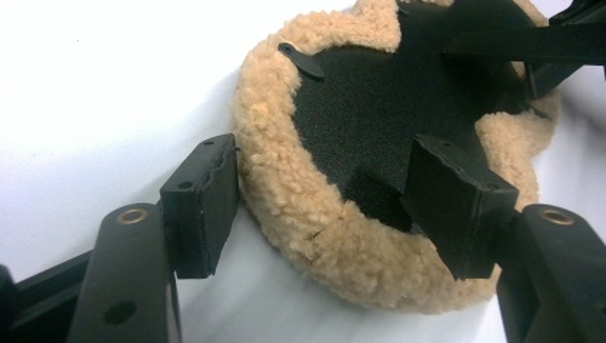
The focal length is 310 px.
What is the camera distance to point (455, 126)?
136mm

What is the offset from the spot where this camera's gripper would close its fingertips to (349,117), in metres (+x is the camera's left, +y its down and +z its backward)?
(-0.012, -0.015, -0.005)

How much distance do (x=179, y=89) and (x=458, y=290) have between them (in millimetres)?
128

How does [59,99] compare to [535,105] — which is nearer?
[59,99]

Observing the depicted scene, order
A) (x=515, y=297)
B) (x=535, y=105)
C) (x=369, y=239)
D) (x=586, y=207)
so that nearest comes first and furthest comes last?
(x=515, y=297), (x=369, y=239), (x=535, y=105), (x=586, y=207)

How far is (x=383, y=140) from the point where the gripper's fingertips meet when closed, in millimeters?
26

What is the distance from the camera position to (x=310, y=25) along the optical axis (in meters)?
0.13

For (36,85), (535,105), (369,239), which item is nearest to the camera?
(369,239)

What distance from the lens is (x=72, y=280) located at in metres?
0.06

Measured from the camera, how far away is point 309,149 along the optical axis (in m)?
0.10

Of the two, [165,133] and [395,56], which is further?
[395,56]

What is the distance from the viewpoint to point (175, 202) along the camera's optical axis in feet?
0.22

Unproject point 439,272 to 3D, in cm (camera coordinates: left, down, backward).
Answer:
(-4.0, 3.0, -9.1)

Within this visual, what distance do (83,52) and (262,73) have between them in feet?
0.25

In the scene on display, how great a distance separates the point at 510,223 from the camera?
0.07 meters

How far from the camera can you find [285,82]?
109mm

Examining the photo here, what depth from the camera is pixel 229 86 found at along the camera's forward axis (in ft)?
0.46

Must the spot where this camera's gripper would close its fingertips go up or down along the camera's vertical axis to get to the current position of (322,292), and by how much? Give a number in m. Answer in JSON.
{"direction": "down", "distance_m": 0.046}

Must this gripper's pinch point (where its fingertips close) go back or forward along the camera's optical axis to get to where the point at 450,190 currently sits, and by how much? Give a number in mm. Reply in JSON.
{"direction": "back", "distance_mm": 31}

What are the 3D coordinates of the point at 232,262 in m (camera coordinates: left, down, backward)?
(0.024, 0.030, -0.103)

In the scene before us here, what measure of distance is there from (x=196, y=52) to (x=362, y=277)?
0.401 feet

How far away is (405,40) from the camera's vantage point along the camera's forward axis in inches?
6.18

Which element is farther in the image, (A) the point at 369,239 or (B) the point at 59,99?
(B) the point at 59,99

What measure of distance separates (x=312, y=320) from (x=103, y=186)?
0.08 meters

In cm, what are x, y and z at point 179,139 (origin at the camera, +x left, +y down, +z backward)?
(4.7, -1.2, -11.8)

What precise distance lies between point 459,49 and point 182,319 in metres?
0.18

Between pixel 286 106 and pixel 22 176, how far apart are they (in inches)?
3.32
